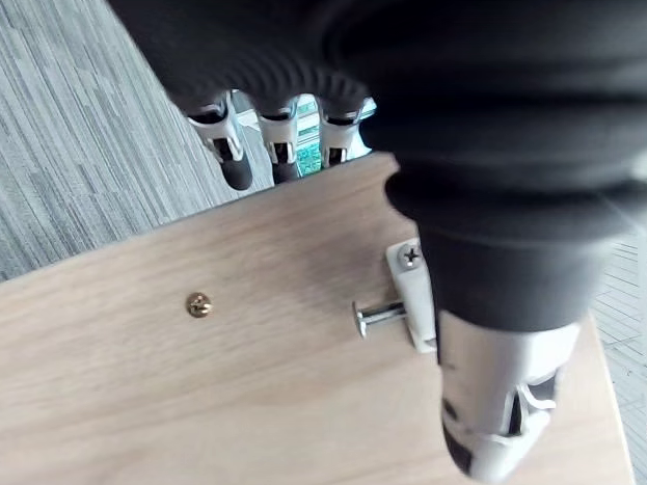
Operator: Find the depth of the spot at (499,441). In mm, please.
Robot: 64 millimetres.
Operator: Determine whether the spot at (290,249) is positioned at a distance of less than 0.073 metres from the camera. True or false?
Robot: False.
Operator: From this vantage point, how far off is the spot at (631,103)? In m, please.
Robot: 0.038 metres.
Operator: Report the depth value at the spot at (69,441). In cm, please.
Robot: 13.0 centimetres.
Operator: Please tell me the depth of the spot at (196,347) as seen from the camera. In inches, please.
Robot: 4.6 inches.
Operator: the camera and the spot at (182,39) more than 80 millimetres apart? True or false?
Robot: False.
